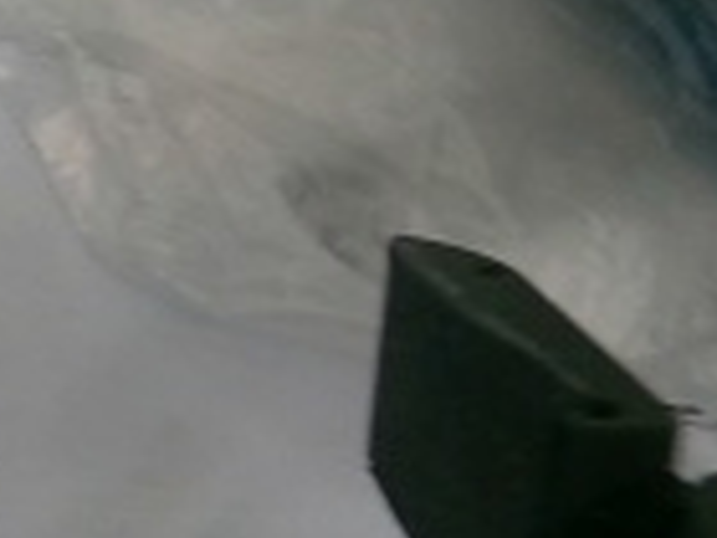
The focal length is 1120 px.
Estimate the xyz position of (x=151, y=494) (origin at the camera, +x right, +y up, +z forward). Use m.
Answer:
(-0.031, -0.033, 0.161)

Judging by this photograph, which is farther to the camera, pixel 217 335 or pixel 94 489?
pixel 217 335

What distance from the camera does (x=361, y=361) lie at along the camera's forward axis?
18.5cm

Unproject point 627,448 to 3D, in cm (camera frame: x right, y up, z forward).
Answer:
(1.8, -1.3, 8.3)

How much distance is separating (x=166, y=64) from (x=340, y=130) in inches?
1.42

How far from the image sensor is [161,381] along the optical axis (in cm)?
17.3

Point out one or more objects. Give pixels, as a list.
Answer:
- bag [550,48]

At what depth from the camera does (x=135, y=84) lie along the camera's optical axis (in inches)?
8.25

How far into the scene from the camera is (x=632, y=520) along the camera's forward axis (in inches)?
3.33

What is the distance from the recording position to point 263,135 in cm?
20.5

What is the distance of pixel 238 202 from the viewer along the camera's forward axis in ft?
0.645

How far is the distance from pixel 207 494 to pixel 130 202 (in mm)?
57

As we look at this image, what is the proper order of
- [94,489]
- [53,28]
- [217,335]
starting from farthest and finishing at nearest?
[53,28], [217,335], [94,489]

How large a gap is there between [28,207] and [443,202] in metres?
0.072

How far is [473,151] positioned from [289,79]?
0.117 ft

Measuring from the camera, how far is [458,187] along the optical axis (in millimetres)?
204

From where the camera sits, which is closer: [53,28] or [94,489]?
[94,489]

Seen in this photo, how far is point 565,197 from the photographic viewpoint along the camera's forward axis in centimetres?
20.2
